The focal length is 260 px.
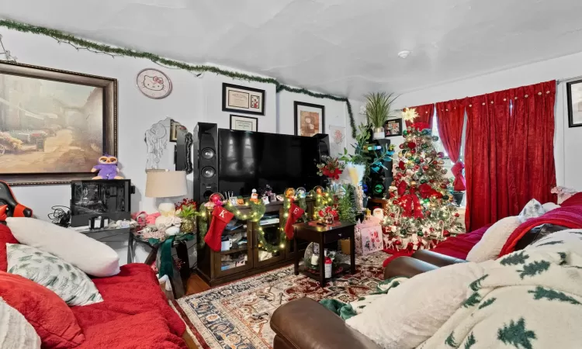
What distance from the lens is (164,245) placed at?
97.3 inches

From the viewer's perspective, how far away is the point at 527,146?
335cm

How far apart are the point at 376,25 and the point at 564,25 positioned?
5.91 ft

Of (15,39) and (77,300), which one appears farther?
(15,39)

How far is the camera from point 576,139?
310 cm

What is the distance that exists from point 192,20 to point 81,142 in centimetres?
161

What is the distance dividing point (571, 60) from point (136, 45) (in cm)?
494

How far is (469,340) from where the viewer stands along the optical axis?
649 millimetres

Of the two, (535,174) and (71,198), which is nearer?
(71,198)

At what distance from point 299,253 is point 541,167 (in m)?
3.16

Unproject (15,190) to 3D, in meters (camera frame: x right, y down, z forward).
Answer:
(-2.43, 0.14, 2.32)

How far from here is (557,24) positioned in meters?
2.46

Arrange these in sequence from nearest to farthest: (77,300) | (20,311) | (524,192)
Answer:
(20,311) < (77,300) < (524,192)

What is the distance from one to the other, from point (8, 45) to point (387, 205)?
14.6 ft

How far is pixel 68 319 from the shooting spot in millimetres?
1050

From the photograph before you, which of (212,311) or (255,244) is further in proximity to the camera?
(255,244)

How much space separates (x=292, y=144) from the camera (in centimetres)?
361

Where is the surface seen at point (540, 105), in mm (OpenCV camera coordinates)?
(3090, -851, 3271)

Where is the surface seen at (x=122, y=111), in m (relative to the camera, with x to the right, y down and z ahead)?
(-1.79, -0.67, 2.82)

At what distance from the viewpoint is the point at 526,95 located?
337 centimetres

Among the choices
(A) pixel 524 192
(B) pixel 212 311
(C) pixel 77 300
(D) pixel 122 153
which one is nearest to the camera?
(C) pixel 77 300

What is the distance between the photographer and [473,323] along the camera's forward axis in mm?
677

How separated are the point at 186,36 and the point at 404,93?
361 cm
